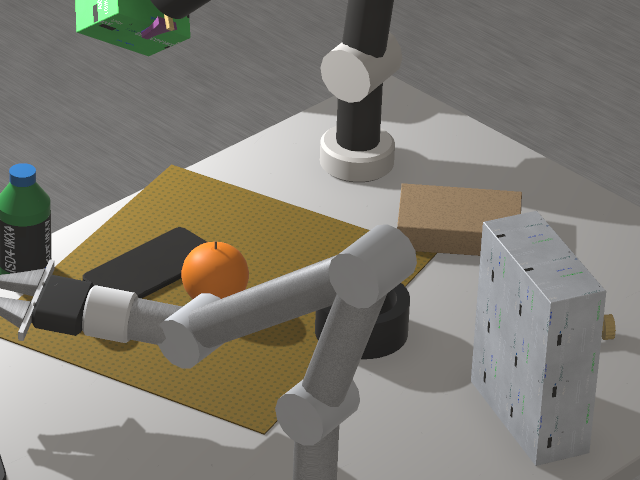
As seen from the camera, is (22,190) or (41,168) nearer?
(22,190)

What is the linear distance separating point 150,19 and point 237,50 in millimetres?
1469

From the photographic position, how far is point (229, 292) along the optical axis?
3.40 m

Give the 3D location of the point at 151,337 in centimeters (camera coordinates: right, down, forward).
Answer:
(-18.0, 10.4, 322.5)

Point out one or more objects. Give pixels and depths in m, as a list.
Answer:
- box (451, 216): 3.544 m

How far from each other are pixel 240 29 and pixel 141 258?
1818 millimetres

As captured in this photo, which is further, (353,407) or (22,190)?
(22,190)

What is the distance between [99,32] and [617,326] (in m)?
0.78

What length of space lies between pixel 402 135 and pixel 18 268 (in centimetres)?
57.2

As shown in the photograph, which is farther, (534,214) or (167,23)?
(167,23)

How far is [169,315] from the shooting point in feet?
10.57

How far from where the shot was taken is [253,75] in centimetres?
514.0

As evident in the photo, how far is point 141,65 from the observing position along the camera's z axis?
5155 mm

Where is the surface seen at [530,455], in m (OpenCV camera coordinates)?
(0.225, 0.230, 3.218)

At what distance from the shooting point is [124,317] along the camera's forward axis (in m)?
3.22

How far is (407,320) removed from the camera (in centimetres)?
337.4

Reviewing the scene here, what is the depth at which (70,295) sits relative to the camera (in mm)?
3247

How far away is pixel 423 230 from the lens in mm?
3524
